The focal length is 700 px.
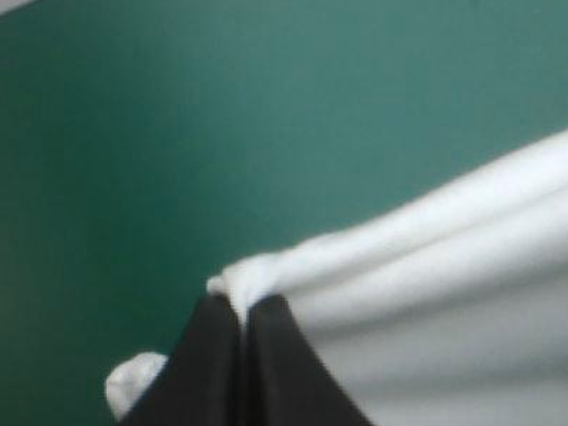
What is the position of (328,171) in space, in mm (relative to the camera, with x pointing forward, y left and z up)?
(478, -30, 28)

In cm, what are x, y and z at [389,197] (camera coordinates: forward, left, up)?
(46.8, -6.9, 1.1)

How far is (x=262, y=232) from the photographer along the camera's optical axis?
0.469m

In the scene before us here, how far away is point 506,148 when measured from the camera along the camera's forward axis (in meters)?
0.467

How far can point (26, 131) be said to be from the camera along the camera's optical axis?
52.0 centimetres

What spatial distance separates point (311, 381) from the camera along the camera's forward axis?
0.090 m

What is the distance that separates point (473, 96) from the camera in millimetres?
484

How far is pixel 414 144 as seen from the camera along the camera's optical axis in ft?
1.567

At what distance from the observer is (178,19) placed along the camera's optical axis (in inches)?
21.11

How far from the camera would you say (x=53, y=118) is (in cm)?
52.0

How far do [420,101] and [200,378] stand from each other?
16.65 inches

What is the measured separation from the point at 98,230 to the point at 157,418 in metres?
0.420

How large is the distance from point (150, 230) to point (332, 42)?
190 mm

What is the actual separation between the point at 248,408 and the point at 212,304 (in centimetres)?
1.7

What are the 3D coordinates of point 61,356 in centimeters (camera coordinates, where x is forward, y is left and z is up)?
(45.7, 14.4, -9.3)

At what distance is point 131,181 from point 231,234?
0.277ft

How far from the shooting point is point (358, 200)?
469mm

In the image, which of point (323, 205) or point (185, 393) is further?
point (323, 205)

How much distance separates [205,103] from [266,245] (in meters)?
0.120

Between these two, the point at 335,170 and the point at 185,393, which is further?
the point at 335,170

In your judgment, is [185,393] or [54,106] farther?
[54,106]
